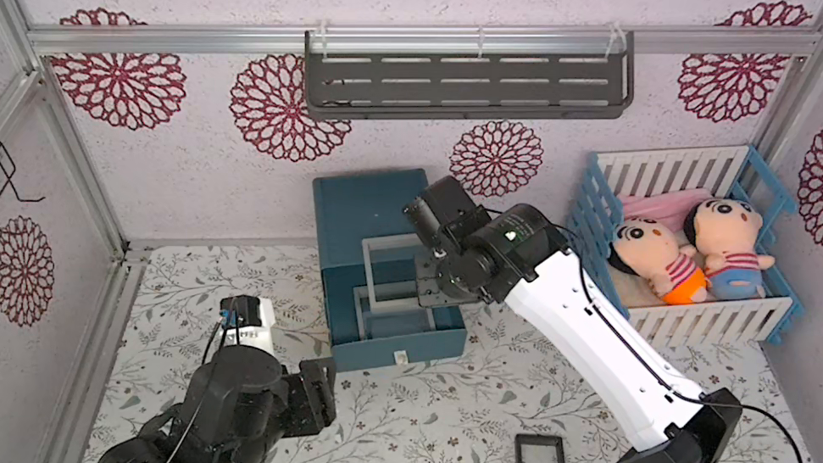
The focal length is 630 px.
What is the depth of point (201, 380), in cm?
47.5
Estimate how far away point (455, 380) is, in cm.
104.4
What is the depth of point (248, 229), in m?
1.272
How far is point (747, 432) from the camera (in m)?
0.980
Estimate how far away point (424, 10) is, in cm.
93.9
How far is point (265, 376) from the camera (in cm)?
50.1
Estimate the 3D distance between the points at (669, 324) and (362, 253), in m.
0.534
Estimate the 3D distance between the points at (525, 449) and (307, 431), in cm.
45.3
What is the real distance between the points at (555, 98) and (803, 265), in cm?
50.1
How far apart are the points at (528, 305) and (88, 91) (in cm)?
84.8
